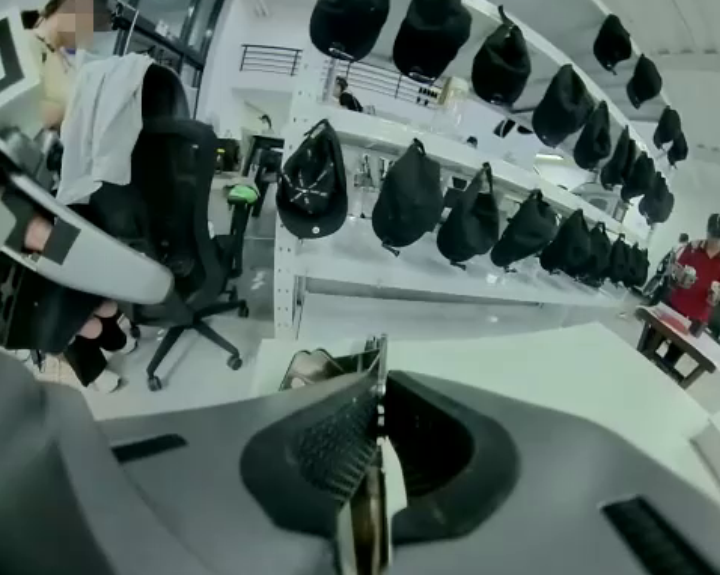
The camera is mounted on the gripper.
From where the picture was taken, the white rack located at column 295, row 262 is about 575mm away.
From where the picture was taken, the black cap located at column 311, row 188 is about 444mm away.
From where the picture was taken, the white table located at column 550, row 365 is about 226mm away.
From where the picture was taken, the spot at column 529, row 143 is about 2567mm away.
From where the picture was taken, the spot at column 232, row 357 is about 1056mm away.
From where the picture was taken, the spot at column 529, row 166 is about 2611mm away.
